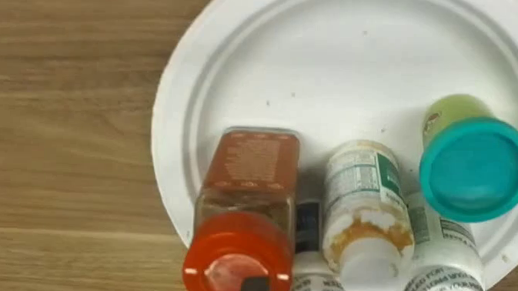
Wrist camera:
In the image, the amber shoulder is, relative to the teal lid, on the left.
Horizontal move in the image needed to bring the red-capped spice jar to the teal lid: right.
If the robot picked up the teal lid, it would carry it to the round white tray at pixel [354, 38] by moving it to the left in the frame.
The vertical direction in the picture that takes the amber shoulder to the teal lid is up.
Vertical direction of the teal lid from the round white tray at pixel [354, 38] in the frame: down
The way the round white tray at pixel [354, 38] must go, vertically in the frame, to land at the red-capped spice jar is down.
